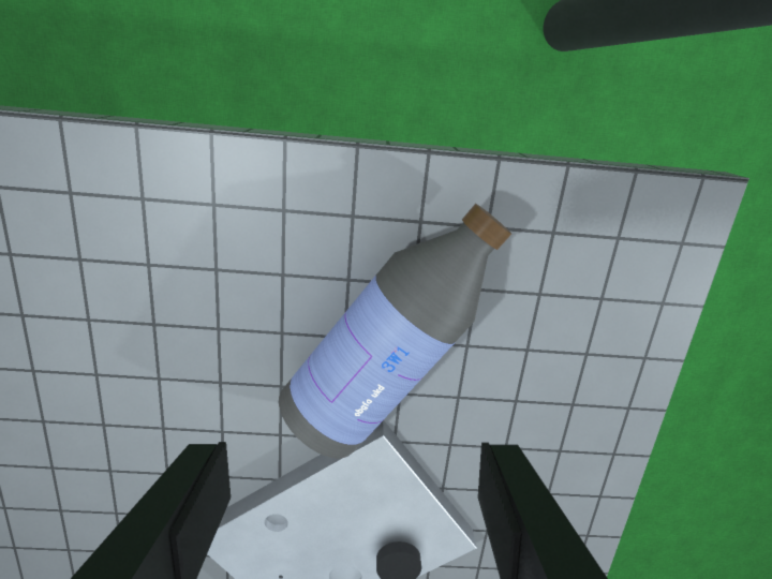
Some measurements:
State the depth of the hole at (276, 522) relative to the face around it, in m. 0.007
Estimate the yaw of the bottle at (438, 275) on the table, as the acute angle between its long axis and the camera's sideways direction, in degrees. 52
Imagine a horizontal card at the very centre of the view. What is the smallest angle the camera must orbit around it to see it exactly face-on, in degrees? 23
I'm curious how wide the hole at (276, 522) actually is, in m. 0.020
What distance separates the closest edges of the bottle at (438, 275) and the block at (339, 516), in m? 0.018
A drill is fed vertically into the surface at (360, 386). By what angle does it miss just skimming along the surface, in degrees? 82
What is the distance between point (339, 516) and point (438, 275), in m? 0.244
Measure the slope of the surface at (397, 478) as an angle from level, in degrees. 0
